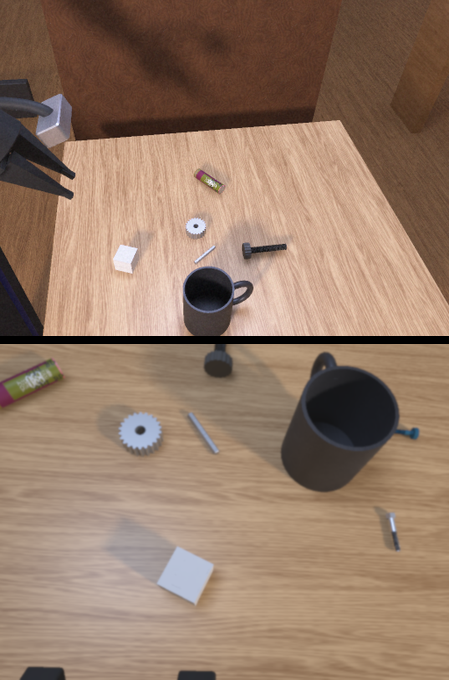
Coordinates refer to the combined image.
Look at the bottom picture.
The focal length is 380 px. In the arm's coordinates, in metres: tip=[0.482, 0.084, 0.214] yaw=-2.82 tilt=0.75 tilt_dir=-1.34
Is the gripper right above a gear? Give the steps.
Gear: pixel (138, 428)
Spot straight below the gripper: (175, 650)
Offset right in the picture ≈ -0.048 m
Offset up in the picture ≈ 0.186 m
Picture right, in the arm's axes = (cos(yaw), sin(yaw)) = (cos(-2.82), sin(-2.82)) = (-0.949, -0.316)
Picture up, in the arm's axes = (-sin(yaw), cos(yaw)) = (0.316, -0.949)
Move = offset right · picture right + offset up · picture up = -0.048 · (-0.949, -0.316) + 0.186 · (0.316, -0.949) = (0.104, -0.161) m
Target = tip + move = (0.482, 0.084) + (0.104, -0.161) = (0.586, -0.077) m
Length of the move = √(0.104² + (-0.161)²) = 0.192 m
Lined up (within 0.02 m)? 0.192 ≥ 0.02, so no
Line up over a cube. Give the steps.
Cube: pixel (186, 576)
Spot straight below the gripper: (175, 650)
Offset right in the picture ≈ 0.006 m
Offset up in the picture ≈ 0.052 m
Picture right, in the arm's axes = (cos(yaw), sin(yaw)) = (cos(-2.82), sin(-2.82)) = (-0.949, -0.316)
Picture up, in the arm's axes = (-sin(yaw), cos(yaw)) = (0.316, -0.949)
Move = offset right · picture right + offset up · picture up = 0.006 · (-0.949, -0.316) + 0.052 · (0.316, -0.949) = (0.011, -0.051) m
Target = tip + move = (0.482, 0.084) + (0.011, -0.051) = (0.493, 0.033) m
Length of the move = √(0.011² + (-0.051)²) = 0.052 m
Lined up before the move (within 0.02 m)? 0.052 ≥ 0.02, so no
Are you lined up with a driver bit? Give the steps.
Driver bit: pixel (203, 433)
Spot straight below the gripper: (175, 650)
Offset right in the picture ≈ 0.012 m
Offset up in the picture ≈ 0.187 m
Picture right, in the arm's axes = (cos(yaw), sin(yaw)) = (cos(-2.82), sin(-2.82)) = (-0.949, -0.316)
Picture up, in the arm's axes = (-sin(yaw), cos(yaw)) = (0.316, -0.949)
Move = offset right · picture right + offset up · picture up = 0.012 · (-0.949, -0.316) + 0.187 · (0.316, -0.949) = (0.048, -0.181) m
Target = tip + move = (0.482, 0.084) + (0.048, -0.181) = (0.530, -0.097) m
Length of the move = √(0.048² + (-0.181)²) = 0.187 m
Lined up (within 0.02 m)? 0.187 ≥ 0.02, so no
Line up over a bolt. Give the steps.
Bolt: pixel (393, 530)
Spot straight below the gripper: (175, 650)
Offset right in the picture ≈ 0.185 m
Offset up in the picture ≈ 0.100 m
Picture right, in the arm's axes = (cos(yaw), sin(yaw)) = (cos(-2.82), sin(-2.82)) = (-0.949, -0.316)
Picture up, in the arm's axes = (-sin(yaw), cos(yaw)) = (0.316, -0.949)
Move = offset right · picture right + offset up · picture up = 0.185 · (-0.949, -0.316) + 0.100 · (0.316, -0.949) = (-0.144, -0.153) m
Target = tip + move = (0.482, 0.084) + (-0.144, -0.153) = (0.338, -0.069) m
Length of the move = √((-0.144)² + (-0.153)²) = 0.210 m
Lined up before the move (within 0.02 m)? 0.210 ≥ 0.02, so no
